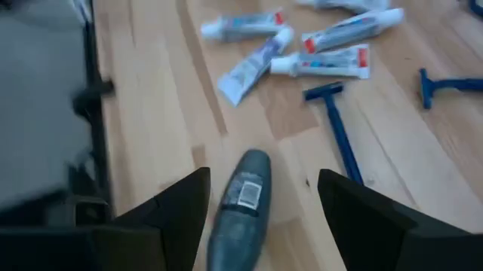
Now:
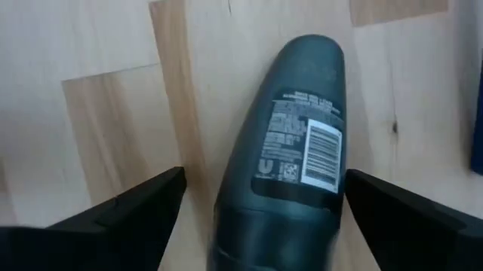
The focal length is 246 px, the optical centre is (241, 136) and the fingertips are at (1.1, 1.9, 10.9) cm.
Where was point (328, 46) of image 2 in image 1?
[258, 153]
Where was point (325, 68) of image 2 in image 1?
[256, 161]
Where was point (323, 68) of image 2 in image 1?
[255, 162]
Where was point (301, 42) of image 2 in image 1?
[248, 152]
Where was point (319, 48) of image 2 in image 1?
[254, 154]
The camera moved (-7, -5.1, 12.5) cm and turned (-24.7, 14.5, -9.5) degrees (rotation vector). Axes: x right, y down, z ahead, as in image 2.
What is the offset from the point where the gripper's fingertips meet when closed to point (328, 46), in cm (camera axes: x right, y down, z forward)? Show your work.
Same point in image 1: (258, 153)
Lens distortion: small
Corrected for the turn = (258, 153) rotated by (24.7, -14.5, 9.5) degrees = (200, 39)
Shift in x = 200 − 328 = -128 px
Pixels from centre = 200 − 241 = -41 px
Depth = (focal length × move right − pixels from centre × move ahead) ÷ shift = (246 × (-7) − (-41) × 12.5) ÷ (-128) = (-1722 − (-512.5)) ÷ (-128) = -1209.5 ÷ (-128) = 9.4 cm
Right of the camera = (x − centre x) × depth ÷ focal length = (328 − 241) × 9.4 ÷ 246 = 3.3 cm
Down from the camera = (y − centre y) × depth ÷ focal length = (46 − 136) × 9.4 ÷ 246 = -3.4 cm
From the fingertips = (right, down, depth) − fingertips = (3.3, -3.4, 9.4) − (1.1, 1.9, 10.9) = (2.2, -5.3, -1.5) cm
Is that point where the fingertips would close? no
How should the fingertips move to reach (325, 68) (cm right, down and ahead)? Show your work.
Same point in image 1: (256, 161)
Lens distortion: small
Corrected for the turn = (256, 161) rotated by (24.7, -14.5, 9.5) degrees = (196, 48)
Shift in x = 196 − 325 = -129 px
Pixels from centre = 196 − 241 = -45 px
Depth = (focal length × move right − pixels from centre × move ahead) ÷ shift = (246 × (-7) − (-45) × 12.5) ÷ (-129) = (-1722 − (-562.5)) ÷ (-129) = -1159.5 ÷ (-129) = 9.0 cm
Right of the camera = (x − centre x) × depth ÷ focal length = (325 − 241) × 9.0 ÷ 246 = 3.1 cm
Down from the camera = (y − centre y) × depth ÷ focal length = (68 − 136) × 9.0 ÷ 246 = -2.5 cm
From the fingertips = (right, down, depth) − fingertips = (3.1, -2.5, 9.0) − (1.1, 1.9, 10.9) = (2.0, -4.4, -1.9) cm
Is that point where the fingertips would close? no
